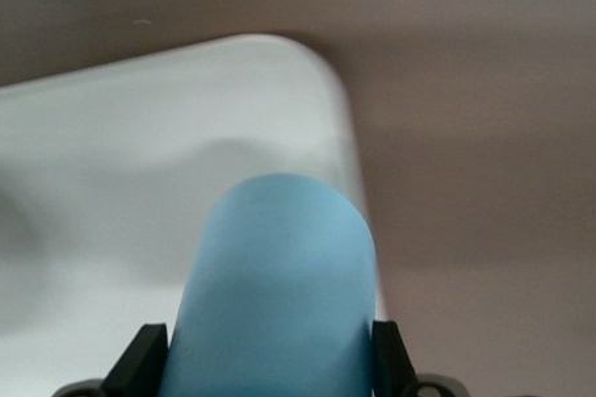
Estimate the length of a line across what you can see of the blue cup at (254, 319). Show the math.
Actual size ~ 5.7 cm
Endpoints: (178, 316), (372, 324)
Size in pixels = sqrt((372 - 178)**2 + (324 - 316)**2) = 194 px
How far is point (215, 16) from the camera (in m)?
0.216
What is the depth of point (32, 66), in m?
0.223
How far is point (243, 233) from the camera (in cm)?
16.1
